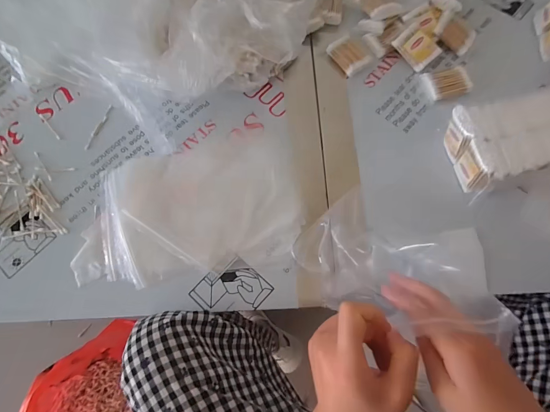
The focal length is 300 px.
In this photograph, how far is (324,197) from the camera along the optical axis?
487 mm

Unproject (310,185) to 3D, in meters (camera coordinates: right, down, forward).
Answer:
(0.058, -0.033, 0.491)

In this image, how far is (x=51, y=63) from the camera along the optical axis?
420 millimetres

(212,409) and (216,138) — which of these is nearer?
(212,409)

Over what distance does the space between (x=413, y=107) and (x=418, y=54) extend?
0.095 meters

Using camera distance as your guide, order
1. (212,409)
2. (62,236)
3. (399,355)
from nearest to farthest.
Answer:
(399,355)
(212,409)
(62,236)

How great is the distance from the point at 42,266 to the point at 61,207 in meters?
0.098

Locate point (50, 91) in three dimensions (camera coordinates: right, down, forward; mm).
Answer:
(-420, -214, 564)

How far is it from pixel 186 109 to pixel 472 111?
46.5 cm

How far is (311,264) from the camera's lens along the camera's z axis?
17.86 inches

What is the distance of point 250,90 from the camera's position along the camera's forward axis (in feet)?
1.811

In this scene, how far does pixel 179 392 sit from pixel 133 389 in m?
0.054

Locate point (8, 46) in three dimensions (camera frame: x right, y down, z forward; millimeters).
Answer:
(-347, -208, 392)

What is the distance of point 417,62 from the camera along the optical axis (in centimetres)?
54.0

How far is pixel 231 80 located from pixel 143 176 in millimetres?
217

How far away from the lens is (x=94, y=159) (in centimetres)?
52.2

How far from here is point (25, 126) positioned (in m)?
0.549

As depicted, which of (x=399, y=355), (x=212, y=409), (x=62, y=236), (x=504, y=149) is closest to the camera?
(x=399, y=355)

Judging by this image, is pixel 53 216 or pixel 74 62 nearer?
pixel 74 62

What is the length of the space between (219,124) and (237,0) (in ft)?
0.638

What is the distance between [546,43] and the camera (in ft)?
1.769

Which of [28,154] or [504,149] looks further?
[28,154]

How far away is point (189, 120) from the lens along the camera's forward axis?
0.543 meters
